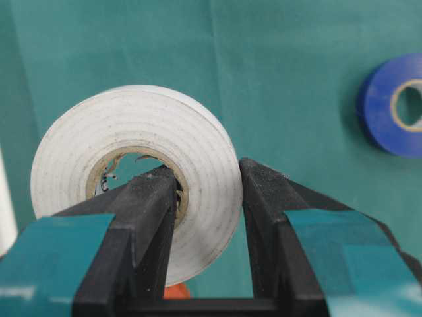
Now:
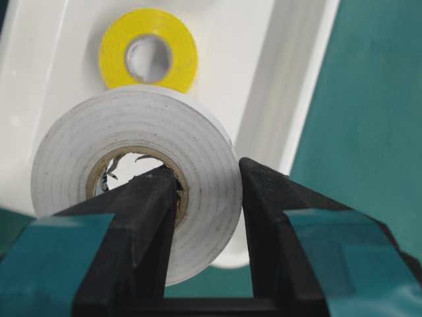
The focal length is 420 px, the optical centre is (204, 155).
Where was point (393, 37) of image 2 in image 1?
[84, 45]
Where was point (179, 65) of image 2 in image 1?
out of view
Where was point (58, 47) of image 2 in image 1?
out of view
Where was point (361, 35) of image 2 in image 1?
[52, 58]
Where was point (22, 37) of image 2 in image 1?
out of view
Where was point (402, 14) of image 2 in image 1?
[82, 19]
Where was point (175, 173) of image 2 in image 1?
moved
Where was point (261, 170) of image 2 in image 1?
on the gripper
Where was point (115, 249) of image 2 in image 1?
on the gripper
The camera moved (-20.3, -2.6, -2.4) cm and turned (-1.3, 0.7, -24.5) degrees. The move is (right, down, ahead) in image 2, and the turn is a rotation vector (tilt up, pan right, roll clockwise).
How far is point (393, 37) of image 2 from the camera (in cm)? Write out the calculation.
Same point in image 1: (84, 45)
Lens distortion: small
With the camera's turn undone = (84, 45) rotated by (1.3, -0.7, 24.5) degrees = (137, -7)
Parallax in x = 137 − 393 = -256 px
Pixels from centre = 137 − 204 = -67 px
Depth = (focal length × move right − pixels from centre × move ahead) / parallax = (420 × (-20.3) − (-67) × (-2.4)) / (-256) = (-8526 − 160.8) / (-256) = -8686.8 / (-256) = 33.9 cm
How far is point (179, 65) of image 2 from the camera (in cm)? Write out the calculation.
Same point in image 1: out of view, so can't triangulate
Depth by eye ≈ 31.6 cm
